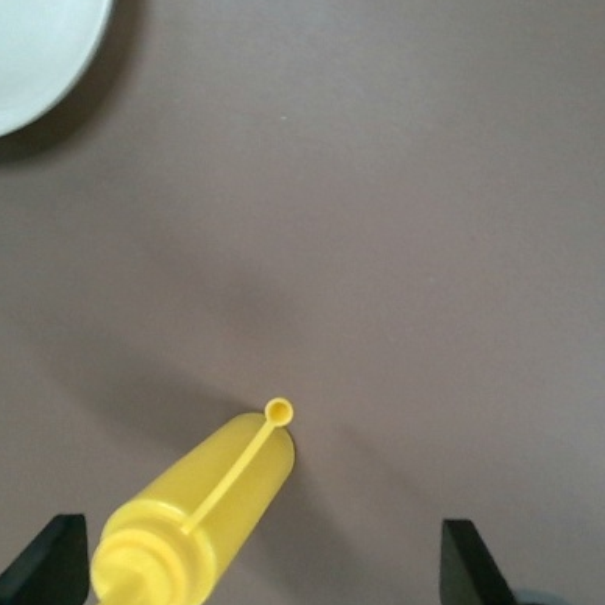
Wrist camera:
> To point the jaws dead-on at the yellow squeeze bottle, how much should they move horizontally and vertically in the end effector's frame?
Left: 0.040 meters, down: 0.032 meters.
> How far ahead of your fingertips is the yellow squeeze bottle, counting only the way the gripper faces?
0.049 meters.
